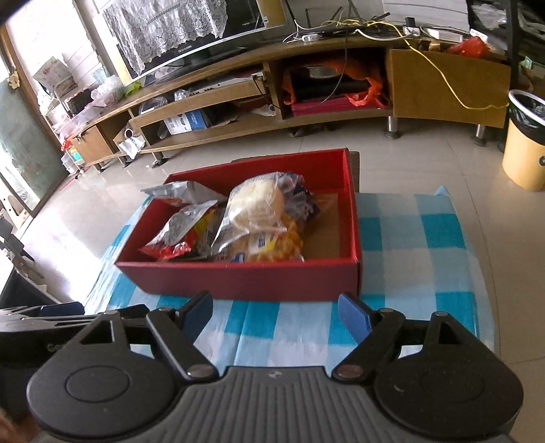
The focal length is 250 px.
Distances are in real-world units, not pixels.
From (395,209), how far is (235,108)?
0.957 m

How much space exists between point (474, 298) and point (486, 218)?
50.7cm

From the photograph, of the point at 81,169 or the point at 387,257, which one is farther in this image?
the point at 81,169

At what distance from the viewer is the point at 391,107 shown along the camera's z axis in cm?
71.9

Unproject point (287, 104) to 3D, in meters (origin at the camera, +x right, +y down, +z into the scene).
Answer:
(0.044, -0.458, 0.793)

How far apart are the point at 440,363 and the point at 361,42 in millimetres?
824

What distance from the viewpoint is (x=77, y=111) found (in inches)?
46.77

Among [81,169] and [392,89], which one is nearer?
[392,89]

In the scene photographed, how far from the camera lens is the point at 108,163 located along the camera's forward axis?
5.114 feet

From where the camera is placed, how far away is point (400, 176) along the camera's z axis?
2.314ft

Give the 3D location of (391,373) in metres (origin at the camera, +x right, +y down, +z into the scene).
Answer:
(0.029, 0.034, 0.052)

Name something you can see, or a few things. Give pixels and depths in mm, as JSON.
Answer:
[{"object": "box", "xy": [245, 281], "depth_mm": 240}, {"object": "bun", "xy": [257, 204], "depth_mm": 240}, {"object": "television", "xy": [240, 24], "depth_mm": 717}]

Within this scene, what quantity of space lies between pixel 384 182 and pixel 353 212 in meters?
0.559

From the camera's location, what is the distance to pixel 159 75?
1.100 m

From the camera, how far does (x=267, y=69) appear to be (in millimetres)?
707

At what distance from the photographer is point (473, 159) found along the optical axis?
66.8cm

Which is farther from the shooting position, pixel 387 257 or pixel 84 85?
pixel 84 85

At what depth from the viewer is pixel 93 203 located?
1242 mm
